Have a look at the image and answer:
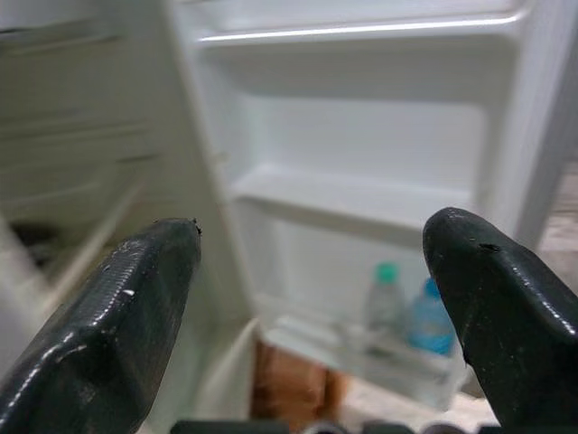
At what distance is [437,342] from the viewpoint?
0.467 metres

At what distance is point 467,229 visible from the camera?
88mm

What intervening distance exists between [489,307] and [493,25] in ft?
0.981

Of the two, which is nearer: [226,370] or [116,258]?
[116,258]

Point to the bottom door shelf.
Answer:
(362, 348)

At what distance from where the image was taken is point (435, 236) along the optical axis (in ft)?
0.319

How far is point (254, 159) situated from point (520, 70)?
0.347 meters

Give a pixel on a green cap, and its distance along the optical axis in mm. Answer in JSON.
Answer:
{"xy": [386, 272], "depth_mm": 481}

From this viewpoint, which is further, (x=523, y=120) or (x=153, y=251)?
(x=523, y=120)

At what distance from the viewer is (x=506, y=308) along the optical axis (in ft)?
0.225

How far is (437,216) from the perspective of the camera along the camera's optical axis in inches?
4.29

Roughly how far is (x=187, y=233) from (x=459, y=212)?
0.073 metres

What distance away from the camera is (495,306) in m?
0.071

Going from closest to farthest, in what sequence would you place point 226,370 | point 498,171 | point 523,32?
point 523,32
point 498,171
point 226,370

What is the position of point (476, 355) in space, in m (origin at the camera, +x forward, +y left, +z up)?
(0.075, -0.038, -0.029)

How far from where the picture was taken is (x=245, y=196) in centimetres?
53.0

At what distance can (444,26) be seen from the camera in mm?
305

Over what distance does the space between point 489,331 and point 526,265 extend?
15 mm

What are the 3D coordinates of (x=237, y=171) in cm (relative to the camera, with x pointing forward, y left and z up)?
(52.6, 7.9, 6.5)
